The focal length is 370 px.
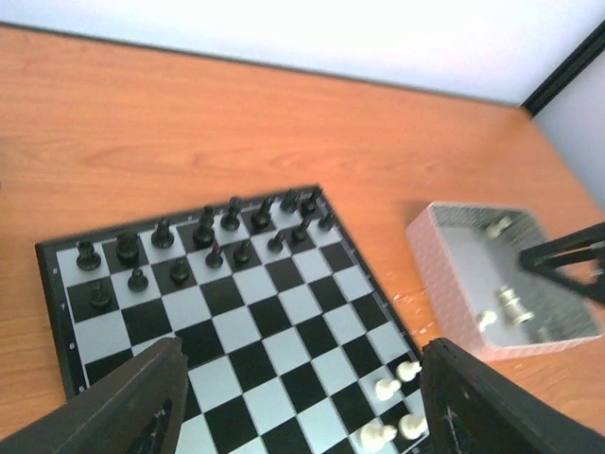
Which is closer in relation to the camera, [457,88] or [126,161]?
[126,161]

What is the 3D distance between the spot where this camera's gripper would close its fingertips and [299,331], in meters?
0.234

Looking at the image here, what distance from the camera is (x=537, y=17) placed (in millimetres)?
640

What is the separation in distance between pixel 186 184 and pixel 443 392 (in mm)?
357

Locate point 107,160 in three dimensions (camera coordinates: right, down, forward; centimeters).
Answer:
(-19.8, -7.0, 37.8)

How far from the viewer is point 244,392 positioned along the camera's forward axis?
28.0 centimetres

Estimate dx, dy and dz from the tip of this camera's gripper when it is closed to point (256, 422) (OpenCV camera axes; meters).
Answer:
(-0.033, 0.108, 0.176)

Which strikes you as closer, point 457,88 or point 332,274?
point 332,274

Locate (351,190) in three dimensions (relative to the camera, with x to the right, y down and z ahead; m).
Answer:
(0.065, -0.047, 0.467)

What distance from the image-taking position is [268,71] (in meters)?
0.556

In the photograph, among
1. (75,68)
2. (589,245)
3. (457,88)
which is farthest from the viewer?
(457,88)

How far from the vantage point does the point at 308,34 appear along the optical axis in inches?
22.64

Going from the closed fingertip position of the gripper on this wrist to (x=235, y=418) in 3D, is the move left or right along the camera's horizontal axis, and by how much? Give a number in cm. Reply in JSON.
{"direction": "left", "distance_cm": 4.8}

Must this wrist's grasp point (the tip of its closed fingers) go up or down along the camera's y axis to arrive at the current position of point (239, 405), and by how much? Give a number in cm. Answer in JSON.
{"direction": "down", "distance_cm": 9.7}

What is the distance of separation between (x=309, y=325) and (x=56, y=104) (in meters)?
0.359

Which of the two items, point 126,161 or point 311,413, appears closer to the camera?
point 311,413

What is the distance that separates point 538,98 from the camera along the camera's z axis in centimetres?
79.5

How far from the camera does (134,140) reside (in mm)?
404

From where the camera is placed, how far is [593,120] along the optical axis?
714 mm

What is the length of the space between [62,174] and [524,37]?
0.774 meters

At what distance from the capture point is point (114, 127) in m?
0.406

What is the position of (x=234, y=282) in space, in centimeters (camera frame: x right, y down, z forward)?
(-5.7, 4.8, 32.9)

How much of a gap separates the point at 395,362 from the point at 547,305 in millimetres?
254

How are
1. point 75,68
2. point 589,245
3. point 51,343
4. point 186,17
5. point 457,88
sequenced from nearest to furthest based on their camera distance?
point 51,343 → point 589,245 → point 75,68 → point 186,17 → point 457,88

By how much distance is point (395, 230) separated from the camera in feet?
1.486

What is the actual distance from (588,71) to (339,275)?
732mm

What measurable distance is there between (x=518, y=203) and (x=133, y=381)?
629 mm
